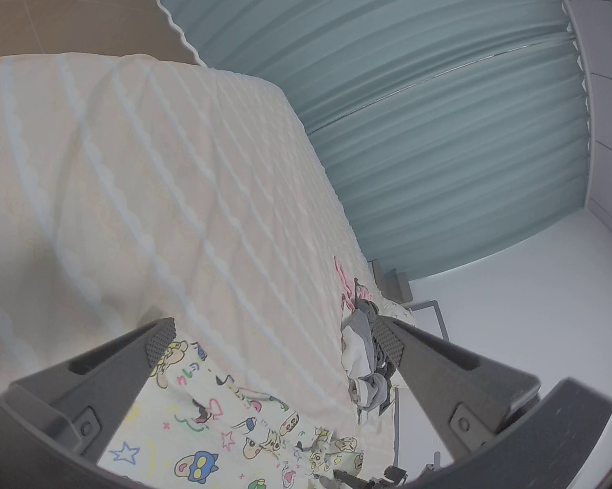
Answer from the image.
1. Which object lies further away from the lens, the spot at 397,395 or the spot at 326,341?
spot at 397,395
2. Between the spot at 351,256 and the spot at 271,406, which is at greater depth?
spot at 351,256
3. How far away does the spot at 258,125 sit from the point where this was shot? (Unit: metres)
0.537
